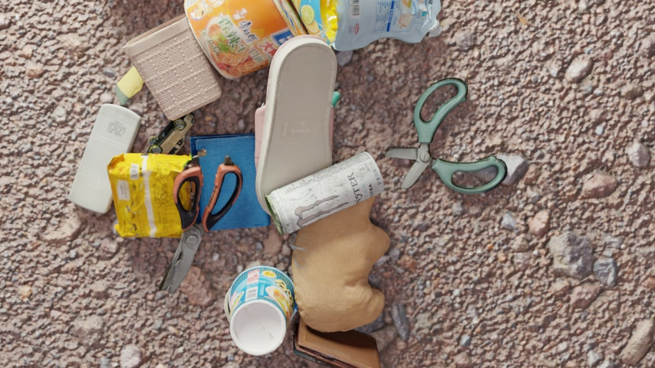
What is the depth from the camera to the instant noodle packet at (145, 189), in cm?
85.4
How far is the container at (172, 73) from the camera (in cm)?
82.9
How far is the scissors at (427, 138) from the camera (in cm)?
87.5
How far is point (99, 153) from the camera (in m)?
0.870
